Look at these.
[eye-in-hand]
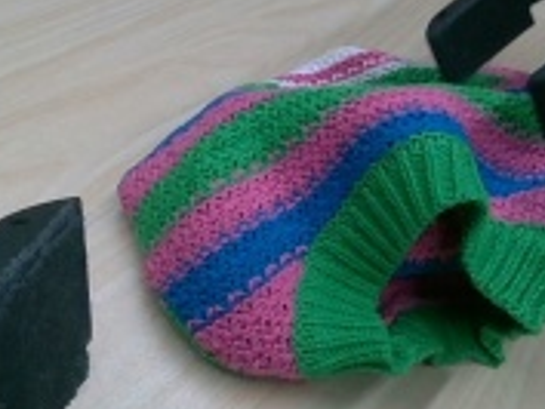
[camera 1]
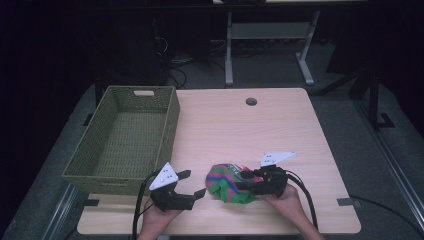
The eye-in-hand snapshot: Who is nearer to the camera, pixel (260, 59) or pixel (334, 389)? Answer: pixel (334, 389)
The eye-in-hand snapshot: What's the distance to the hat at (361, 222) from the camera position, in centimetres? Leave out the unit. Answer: 17.2
